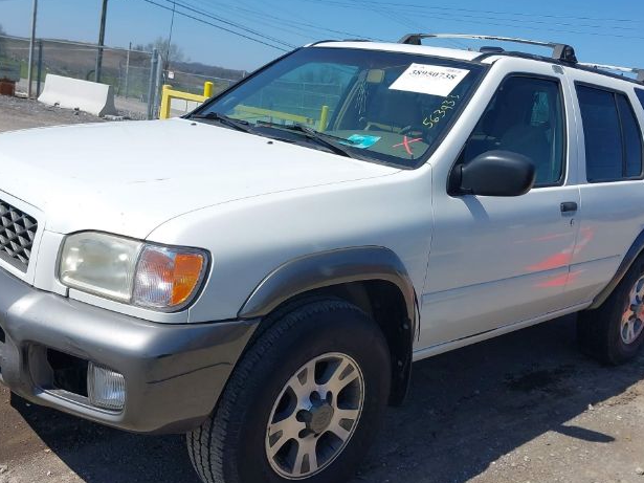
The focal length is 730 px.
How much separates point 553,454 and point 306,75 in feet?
8.34

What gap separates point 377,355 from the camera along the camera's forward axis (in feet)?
9.90

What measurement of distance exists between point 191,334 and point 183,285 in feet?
0.53

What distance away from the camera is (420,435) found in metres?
3.82

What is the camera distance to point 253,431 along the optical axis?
2.62 metres

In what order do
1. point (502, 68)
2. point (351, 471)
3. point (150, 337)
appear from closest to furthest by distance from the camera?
point (150, 337) < point (351, 471) < point (502, 68)

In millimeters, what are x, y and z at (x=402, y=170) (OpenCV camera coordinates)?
(357, -314, 3214)

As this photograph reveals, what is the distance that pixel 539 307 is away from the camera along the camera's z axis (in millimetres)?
4171

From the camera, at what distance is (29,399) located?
8.53ft

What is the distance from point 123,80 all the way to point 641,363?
22822mm

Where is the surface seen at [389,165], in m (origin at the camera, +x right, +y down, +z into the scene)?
(0.30, -0.34, 3.27)

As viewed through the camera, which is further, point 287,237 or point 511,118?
point 511,118

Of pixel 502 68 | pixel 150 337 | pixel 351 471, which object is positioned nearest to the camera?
pixel 150 337

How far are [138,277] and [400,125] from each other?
170 centimetres

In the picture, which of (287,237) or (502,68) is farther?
(502,68)

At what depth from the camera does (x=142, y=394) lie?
2.34 m

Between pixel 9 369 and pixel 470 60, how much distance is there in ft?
8.65

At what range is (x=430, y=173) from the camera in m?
3.23

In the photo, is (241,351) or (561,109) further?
(561,109)

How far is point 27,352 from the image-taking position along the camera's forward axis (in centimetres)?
250

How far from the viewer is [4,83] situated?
2263 centimetres

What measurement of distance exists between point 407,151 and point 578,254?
1.47 m

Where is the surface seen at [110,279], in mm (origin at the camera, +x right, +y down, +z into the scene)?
(-710, 127, 2454)
